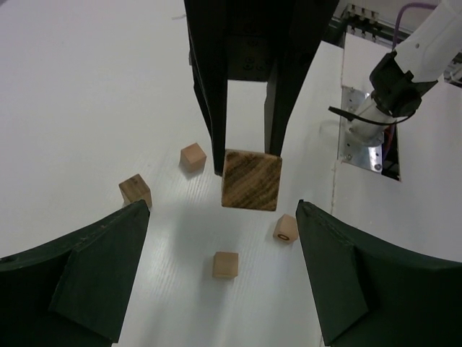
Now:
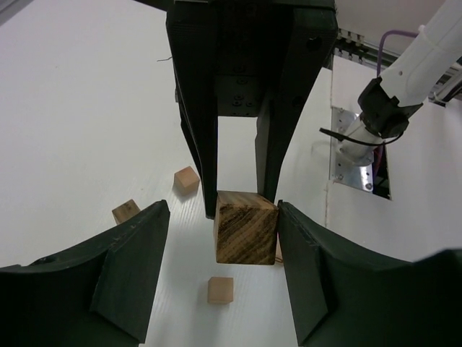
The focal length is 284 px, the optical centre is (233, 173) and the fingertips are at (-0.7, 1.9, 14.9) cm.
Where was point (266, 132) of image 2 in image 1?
[273, 91]
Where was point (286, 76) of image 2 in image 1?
[293, 32]
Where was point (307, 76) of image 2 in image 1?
[315, 32]
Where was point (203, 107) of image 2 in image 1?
[215, 69]
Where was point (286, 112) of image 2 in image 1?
[293, 70]
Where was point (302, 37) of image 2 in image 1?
out of view
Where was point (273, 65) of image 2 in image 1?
[281, 24]
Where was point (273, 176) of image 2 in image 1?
[278, 132]
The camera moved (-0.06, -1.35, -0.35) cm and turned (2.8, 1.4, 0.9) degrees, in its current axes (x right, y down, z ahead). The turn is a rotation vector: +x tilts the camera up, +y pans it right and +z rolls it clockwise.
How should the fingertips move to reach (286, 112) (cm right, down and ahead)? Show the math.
Same point in image 1: (293, 70)
Lens distortion: small
Without the rotation = (293, 70) rotated by (-2.8, -1.4, -0.9) degrees = (283, 85)
Shift in y = 85 − 112 = -27 px
Pixels from centre = 85 − 173 = -88 px
Depth = (focal length × move down − pixels from centre × move ahead) / shift = (284 × (-1.35) − (-88) × (-0.35)) / (-27) = (-383.4 − 30.8) / (-27) = -414.2 / (-27) = 15.3 cm
Right of the camera = (x − centre x) × depth / focal length = (286 − 233) × 15.3 / 284 = 2.9 cm
Down from the camera = (y − centre y) × depth / focal length = (112 − 173) × 15.3 / 284 = -3.3 cm
From the fingertips = (right, down, depth) − fingertips = (2.9, -3.3, 15.3) − (-0.7, 1.9, 14.9) = (3.6, -5.2, 0.4) cm
Would closing now pinch that exact spot? no
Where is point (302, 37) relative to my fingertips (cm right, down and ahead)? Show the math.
Same point in image 1: out of view, so can't triangulate
Estimated depth ≈ 13.0 cm
Right of the camera = (x − centre x) × depth / focal length = (302 − 233) × 13.0 / 284 = 3.2 cm
Down from the camera = (y − centre y) × depth / focal length = (37 − 173) × 13.0 / 284 = -6.2 cm
From the fingertips = (right, down, depth) − fingertips = (3.2, -6.2, 13.0) − (-0.7, 1.9, 14.9) = (3.9, -8.1, -1.9) cm
Would closing now pinch that exact spot? no
